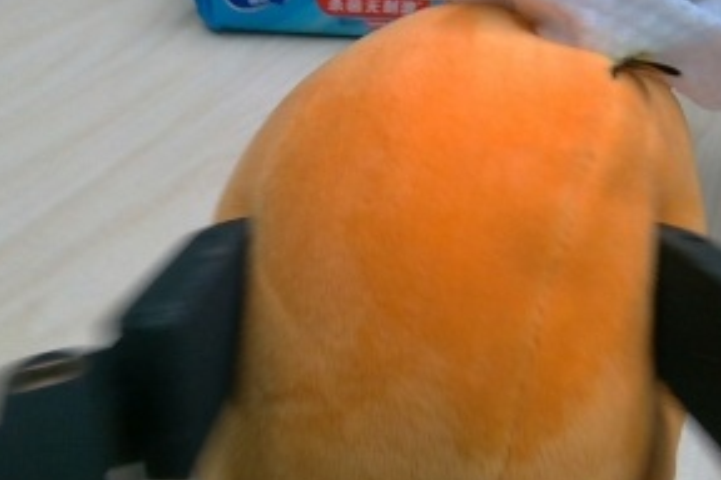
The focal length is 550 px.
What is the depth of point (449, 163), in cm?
7.8
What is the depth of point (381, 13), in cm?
29.5
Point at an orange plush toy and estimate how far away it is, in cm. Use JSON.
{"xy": [464, 173], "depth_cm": 7.8}
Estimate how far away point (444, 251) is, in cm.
7.5
